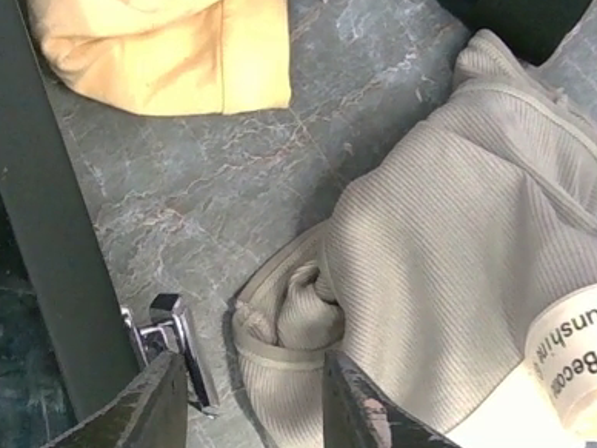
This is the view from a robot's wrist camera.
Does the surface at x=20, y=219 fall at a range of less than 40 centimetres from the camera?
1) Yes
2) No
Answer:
1
